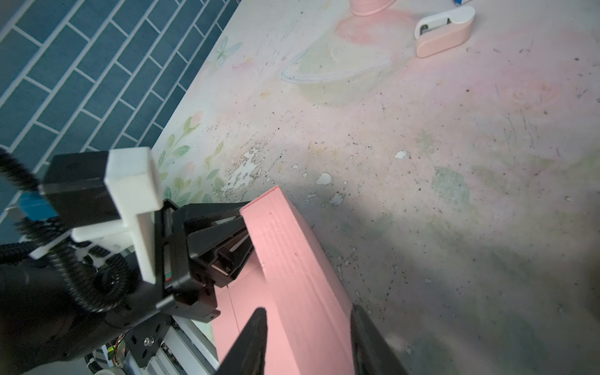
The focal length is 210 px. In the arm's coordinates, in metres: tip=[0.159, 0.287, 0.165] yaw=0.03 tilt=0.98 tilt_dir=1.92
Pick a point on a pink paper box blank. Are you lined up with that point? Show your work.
Pink paper box blank: at (288, 282)
Spot straight below the gripper: (328, 313)
Offset right in the image: about -0.027 m
Offset up in the image: about 0.018 m
Image right, in the arm's axes = (cos(yaw), sin(yaw)) = (cos(0.03), sin(0.03)) = (1.000, 0.030)
Image up, in the arm's axes = (-sin(yaw), cos(yaw)) = (-0.030, 1.000)
Move = offset right * image right + offset up * image up = -0.027 * (1.000, 0.030) + 0.018 * (-0.030, 1.000) = (-0.028, 0.017) m
Goal = tip + move = (0.159, 0.287) + (-0.028, 0.017) = (0.131, 0.304) m
Distance to move = sqrt((-0.028)^2 + 0.017^2) = 0.033 m
Lined up (within 0.02 m)? 0.033 >= 0.02, so no
